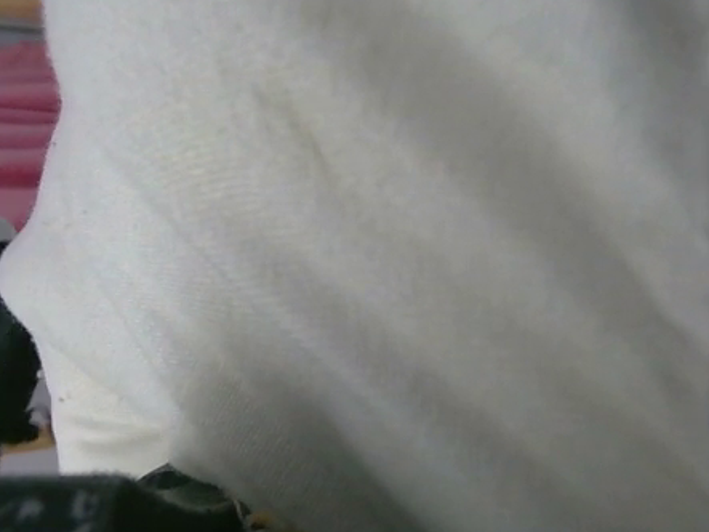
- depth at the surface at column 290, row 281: 70 millimeters
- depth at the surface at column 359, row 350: 69 millimeters
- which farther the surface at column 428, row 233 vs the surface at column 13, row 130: the surface at column 13, row 130
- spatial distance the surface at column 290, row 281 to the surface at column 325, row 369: 10 millimeters
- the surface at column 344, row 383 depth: 69 millimeters
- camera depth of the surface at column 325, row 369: 69 millimeters
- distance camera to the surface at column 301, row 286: 70 millimeters
